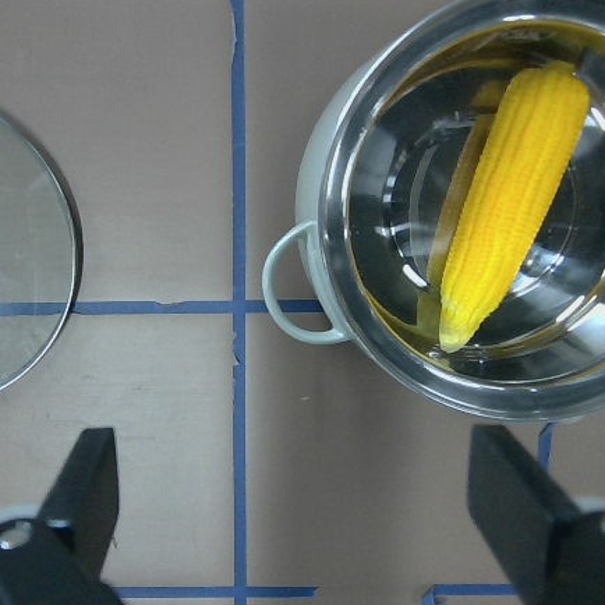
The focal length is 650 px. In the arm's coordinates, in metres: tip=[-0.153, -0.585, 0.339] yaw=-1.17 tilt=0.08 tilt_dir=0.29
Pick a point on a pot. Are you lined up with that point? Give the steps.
Pot: at (583, 332)
Going straight down, the gripper lands at: (270, 311)
Offset right in the picture ≈ 0.197 m
Offset up in the picture ≈ -0.020 m
Picture right, in the arm's axes = (cos(yaw), sin(yaw)) = (cos(-1.17), sin(-1.17)) = (0.390, -0.921)
Picture up, in the arm's axes = (-sin(yaw), cos(yaw)) = (0.921, 0.390)
Move = offset right * picture right + offset up * picture up = 0.197 * (0.390, -0.921) + (-0.020) * (0.921, 0.390) = (0.058, -0.189) m
Goal = tip + move = (-0.153, -0.585) + (0.058, -0.189) = (-0.095, -0.774) m
Length of the move = sqrt(0.058^2 + (-0.189)^2) = 0.198 m
Lined up (within 0.02 m)? 0.198 >= 0.02, so no
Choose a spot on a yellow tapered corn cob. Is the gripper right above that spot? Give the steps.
Yellow tapered corn cob: at (542, 112)
Going straight down, the gripper lands at: (270, 311)
Offset right in the picture ≈ 0.158 m
Offset up in the picture ≈ 0.112 m
Picture right, in the arm's axes = (cos(yaw), sin(yaw)) = (cos(-1.17), sin(-1.17)) = (0.390, -0.921)
Picture up, in the arm's axes = (-sin(yaw), cos(yaw)) = (0.921, 0.390)
Move = offset right * picture right + offset up * picture up = 0.158 * (0.390, -0.921) + 0.112 * (0.921, 0.390) = (0.165, -0.102) m
Goal = tip + move = (-0.153, -0.585) + (0.165, -0.102) = (0.012, -0.687) m
Length of the move = sqrt(0.165^2 + (-0.102)^2) = 0.194 m
Lined up (within 0.02 m)? 0.194 >= 0.02, so no
